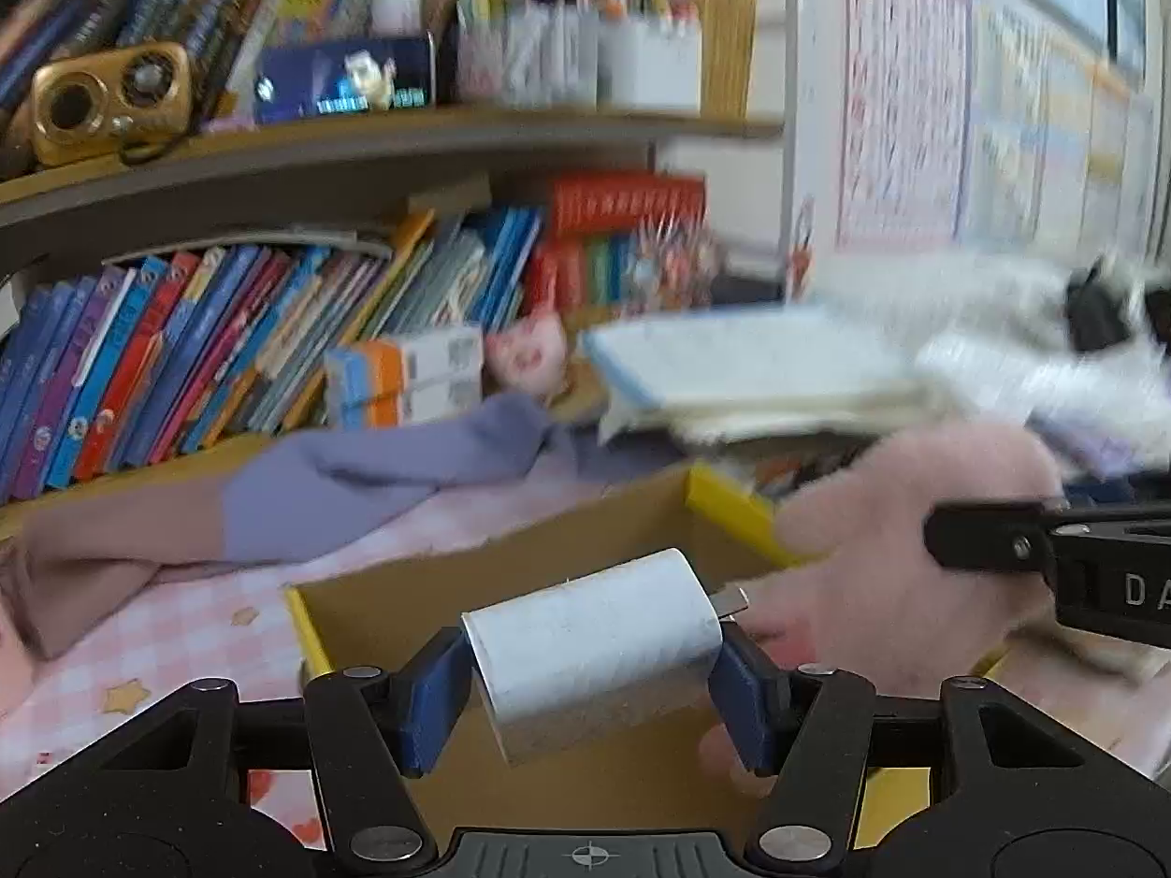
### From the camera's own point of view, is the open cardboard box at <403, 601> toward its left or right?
left

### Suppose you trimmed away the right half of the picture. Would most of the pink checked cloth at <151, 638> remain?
yes

